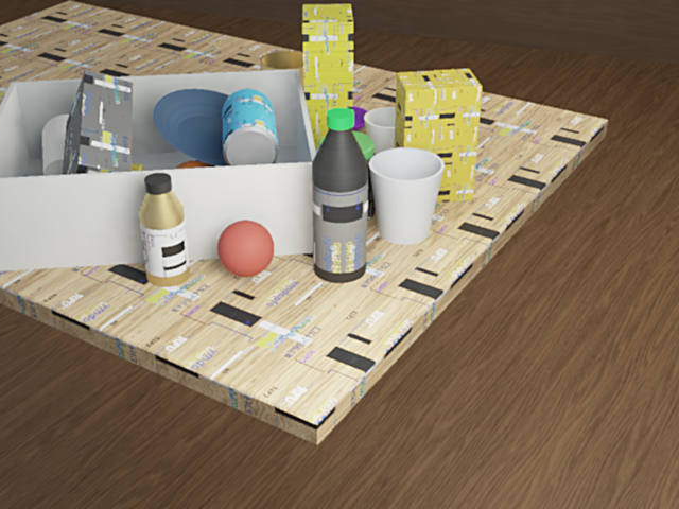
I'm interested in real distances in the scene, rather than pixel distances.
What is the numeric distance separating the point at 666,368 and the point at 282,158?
1.198 meters

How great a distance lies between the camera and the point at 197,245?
1.160 metres

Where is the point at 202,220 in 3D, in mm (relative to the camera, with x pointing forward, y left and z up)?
(1142, 162, 41)

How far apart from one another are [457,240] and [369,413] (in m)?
0.921

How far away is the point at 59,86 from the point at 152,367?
0.507 metres

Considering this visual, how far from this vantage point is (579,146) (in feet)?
4.701

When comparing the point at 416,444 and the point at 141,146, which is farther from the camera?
the point at 416,444

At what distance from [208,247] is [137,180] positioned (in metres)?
0.120

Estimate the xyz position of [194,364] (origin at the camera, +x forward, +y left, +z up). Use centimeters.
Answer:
(100.0, 14.9, -11.3)

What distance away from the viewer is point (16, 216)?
1.113 metres

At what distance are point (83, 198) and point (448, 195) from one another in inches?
18.58

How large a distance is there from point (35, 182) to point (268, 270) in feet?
0.936

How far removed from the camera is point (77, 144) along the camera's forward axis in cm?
115.5

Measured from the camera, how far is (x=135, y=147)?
1402 mm

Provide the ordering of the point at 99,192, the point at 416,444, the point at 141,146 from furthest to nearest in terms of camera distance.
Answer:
the point at 416,444 → the point at 141,146 → the point at 99,192

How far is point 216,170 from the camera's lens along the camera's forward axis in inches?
43.71

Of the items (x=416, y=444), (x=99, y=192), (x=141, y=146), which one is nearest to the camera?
(x=99, y=192)

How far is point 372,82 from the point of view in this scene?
5.403ft

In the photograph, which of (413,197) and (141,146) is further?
(141,146)

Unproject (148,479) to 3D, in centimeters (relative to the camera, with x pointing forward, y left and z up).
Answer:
(188.8, 37.4, -44.0)

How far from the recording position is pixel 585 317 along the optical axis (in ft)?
7.707

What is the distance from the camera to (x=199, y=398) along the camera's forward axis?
209.4cm

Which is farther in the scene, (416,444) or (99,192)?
(416,444)
